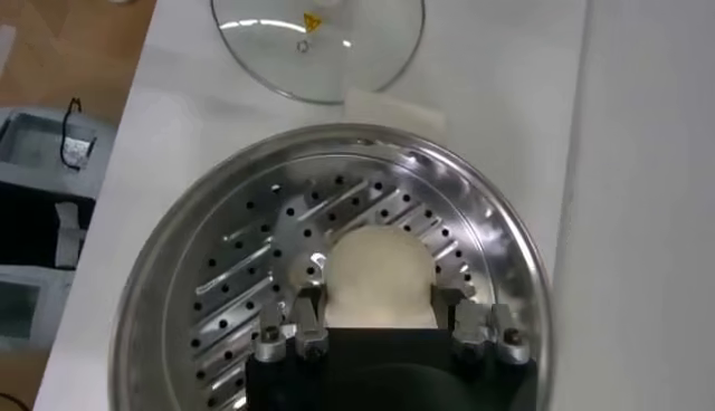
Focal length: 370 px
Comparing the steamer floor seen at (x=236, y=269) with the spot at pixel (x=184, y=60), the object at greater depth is the spot at pixel (x=184, y=60).
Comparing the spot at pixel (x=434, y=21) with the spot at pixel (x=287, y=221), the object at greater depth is the spot at pixel (x=434, y=21).
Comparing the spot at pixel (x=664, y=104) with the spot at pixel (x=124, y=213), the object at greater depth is the spot at pixel (x=664, y=104).
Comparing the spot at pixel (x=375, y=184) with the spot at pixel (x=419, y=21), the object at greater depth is the spot at pixel (x=419, y=21).
